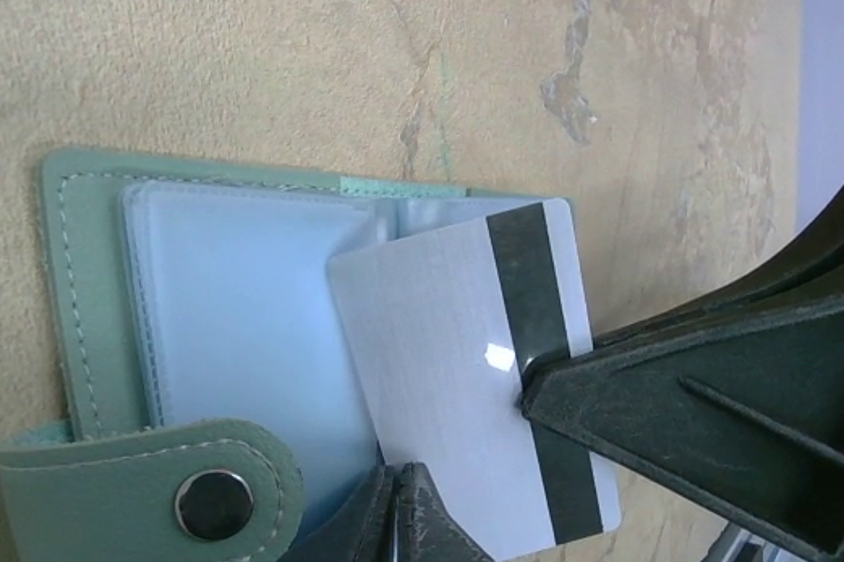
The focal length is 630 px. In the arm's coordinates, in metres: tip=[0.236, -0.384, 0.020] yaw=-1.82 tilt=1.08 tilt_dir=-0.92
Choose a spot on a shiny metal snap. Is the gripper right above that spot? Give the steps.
Shiny metal snap: pixel (214, 499)
Where the gripper would land: (397, 477)
Error right in the image ~ -0.063 m
Error up in the image ~ 0.012 m (measured parallel to the ground, though from here the point appears below the landing spot)
Image right, in the arm's axes = (cos(yaw), sin(yaw)) = (cos(-1.82), sin(-1.82)) = (-0.247, -0.969)
Image up, in the arm's axes = (-sin(yaw), cos(yaw)) = (0.969, -0.247)
Move = error right * image right + error up * image up = -0.063 * (-0.247, -0.969) + 0.012 * (0.969, -0.247) = (0.027, 0.058) m
Target = tip + move = (0.236, -0.384) + (0.027, 0.058) = (0.263, -0.326) m
Length of the move = sqrt(0.027**2 + 0.058**2) = 0.064 m
Lined up (within 0.02 m)? 0.064 >= 0.02, so no
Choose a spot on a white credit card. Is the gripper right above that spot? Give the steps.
White credit card: pixel (451, 308)
Where the gripper would land: (397, 477)
Error right in the image ~ -0.001 m
Error up in the image ~ 0.039 m
Image right, in the arm's axes = (cos(yaw), sin(yaw)) = (cos(-1.82), sin(-1.82)) = (-0.247, -0.969)
Image up, in the arm's axes = (-sin(yaw), cos(yaw)) = (0.969, -0.247)
Move = error right * image right + error up * image up = -0.001 * (-0.247, -0.969) + 0.039 * (0.969, -0.247) = (0.038, -0.009) m
Target = tip + move = (0.236, -0.384) + (0.038, -0.009) = (0.274, -0.393) m
Length of the move = sqrt(0.038**2 + (-0.009)**2) = 0.039 m
Lined up (within 0.02 m)? 0.039 >= 0.02, so no
